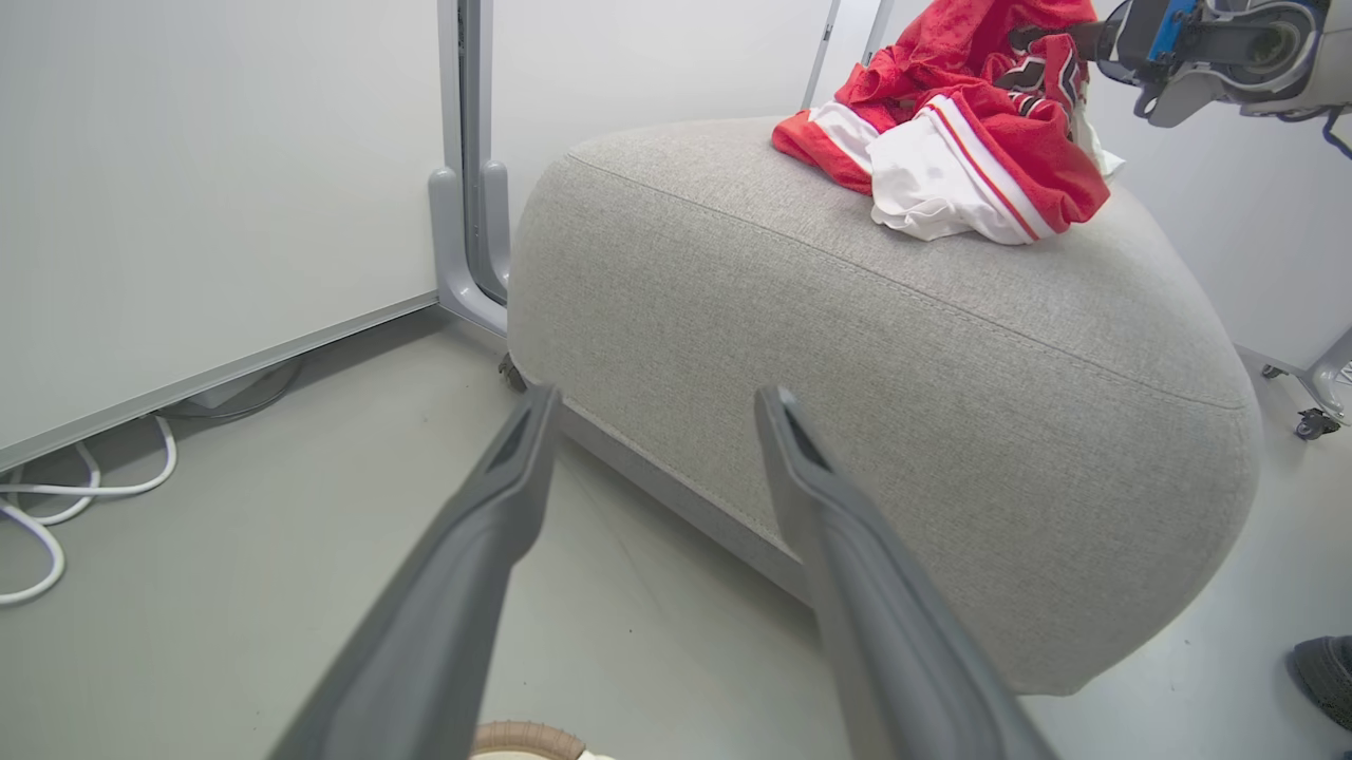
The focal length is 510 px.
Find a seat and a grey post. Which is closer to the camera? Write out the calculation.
Seat: pixel (898, 371), depth ≈ 30.1 cm
Grey post: pixel (465, 212), depth ≈ 69.8 cm
Depths: 30.1 < 69.8
Closer: seat
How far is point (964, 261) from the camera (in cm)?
31.1
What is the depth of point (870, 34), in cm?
133.1
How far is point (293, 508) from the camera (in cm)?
48.4
